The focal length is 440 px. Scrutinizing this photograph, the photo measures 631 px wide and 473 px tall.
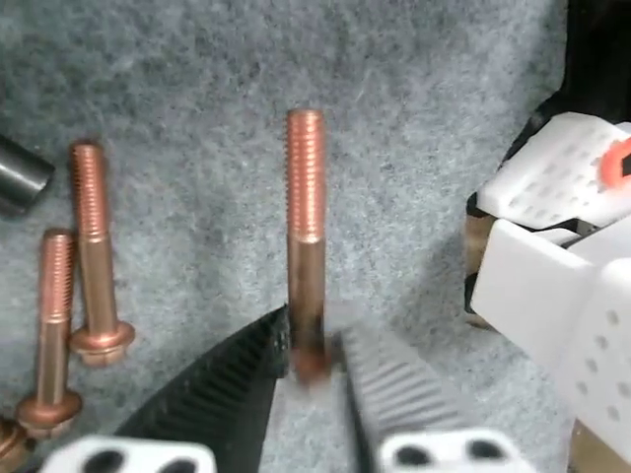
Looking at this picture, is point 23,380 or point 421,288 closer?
point 23,380

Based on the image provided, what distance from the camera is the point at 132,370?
18.5 centimetres

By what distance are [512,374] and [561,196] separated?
0.406 feet

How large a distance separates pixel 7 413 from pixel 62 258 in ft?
0.248

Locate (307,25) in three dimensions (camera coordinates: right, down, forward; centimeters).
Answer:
(-0.3, -7.0, 14.7)

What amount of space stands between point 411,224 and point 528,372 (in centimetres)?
14.1

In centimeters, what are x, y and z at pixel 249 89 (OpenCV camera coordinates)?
(-2.2, -5.0, 15.1)

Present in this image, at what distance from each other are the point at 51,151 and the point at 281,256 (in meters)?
0.088

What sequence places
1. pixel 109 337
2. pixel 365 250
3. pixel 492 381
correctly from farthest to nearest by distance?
pixel 492 381 > pixel 365 250 > pixel 109 337

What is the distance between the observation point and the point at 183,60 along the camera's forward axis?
5.56 inches

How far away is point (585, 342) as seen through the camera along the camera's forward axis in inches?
5.59

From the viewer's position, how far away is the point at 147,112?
5.69 inches

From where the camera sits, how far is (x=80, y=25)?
0.423 ft

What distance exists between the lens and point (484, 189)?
192 millimetres

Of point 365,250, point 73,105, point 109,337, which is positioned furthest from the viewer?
point 365,250

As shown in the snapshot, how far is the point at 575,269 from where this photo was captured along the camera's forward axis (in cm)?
14.5

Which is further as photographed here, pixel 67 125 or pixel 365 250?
pixel 365 250

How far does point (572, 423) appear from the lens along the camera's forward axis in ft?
1.010

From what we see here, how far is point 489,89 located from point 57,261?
172mm

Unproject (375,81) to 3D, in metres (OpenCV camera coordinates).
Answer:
(0.022, -0.057, 0.163)

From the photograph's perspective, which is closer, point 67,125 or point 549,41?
point 67,125

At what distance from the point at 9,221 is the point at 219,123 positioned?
7.6 centimetres

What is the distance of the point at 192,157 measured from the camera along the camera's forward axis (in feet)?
0.509
